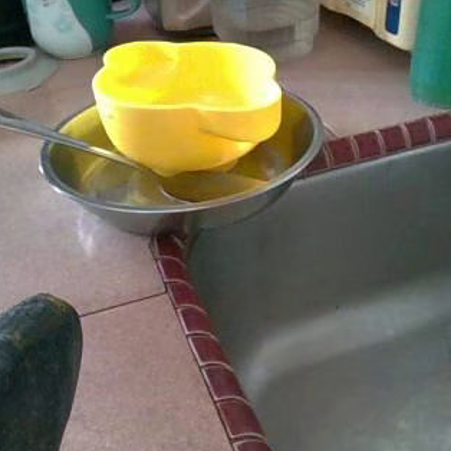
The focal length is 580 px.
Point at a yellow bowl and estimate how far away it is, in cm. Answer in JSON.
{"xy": [181, 107], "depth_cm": 28.8}
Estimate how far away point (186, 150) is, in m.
0.306
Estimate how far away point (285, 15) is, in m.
0.461
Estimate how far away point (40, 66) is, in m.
0.514
